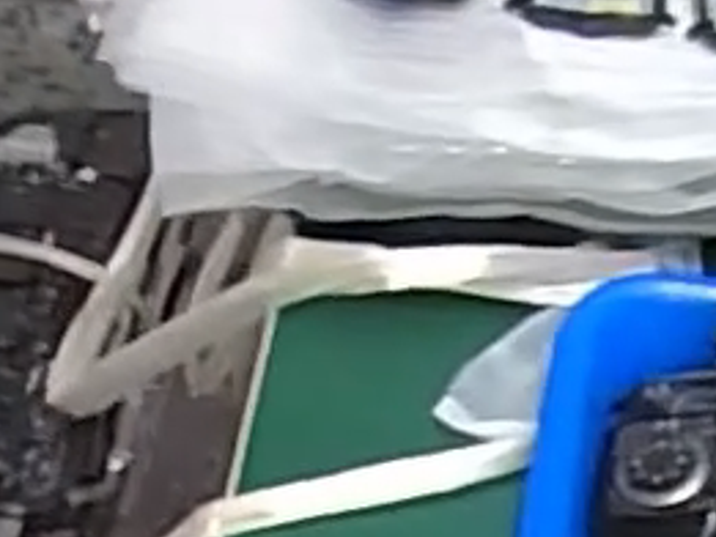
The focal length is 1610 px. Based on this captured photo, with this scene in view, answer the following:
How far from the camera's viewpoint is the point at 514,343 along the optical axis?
0.47m

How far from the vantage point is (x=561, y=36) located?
45.8 cm

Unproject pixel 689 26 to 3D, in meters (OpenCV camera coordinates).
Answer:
(0.097, -0.071, 0.463)

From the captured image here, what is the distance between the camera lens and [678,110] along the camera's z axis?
1.416ft

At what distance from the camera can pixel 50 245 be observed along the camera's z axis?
47.13 inches

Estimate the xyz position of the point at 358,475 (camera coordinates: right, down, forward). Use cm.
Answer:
(0.0, 5.4, 42.7)

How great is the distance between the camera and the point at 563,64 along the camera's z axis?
450 millimetres

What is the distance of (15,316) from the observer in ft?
3.75

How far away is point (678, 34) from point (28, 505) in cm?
75.8

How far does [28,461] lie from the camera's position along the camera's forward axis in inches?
43.42

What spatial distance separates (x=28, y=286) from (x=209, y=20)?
72.2 centimetres

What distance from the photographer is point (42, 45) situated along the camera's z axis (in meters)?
1.74

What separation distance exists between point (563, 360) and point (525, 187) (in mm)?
52

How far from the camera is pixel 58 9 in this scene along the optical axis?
173.8 centimetres

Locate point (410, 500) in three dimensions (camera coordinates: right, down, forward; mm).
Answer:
(14, 61, 428)

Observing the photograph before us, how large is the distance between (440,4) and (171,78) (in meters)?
0.08

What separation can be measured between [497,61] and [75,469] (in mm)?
711

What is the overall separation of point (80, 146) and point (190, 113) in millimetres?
812
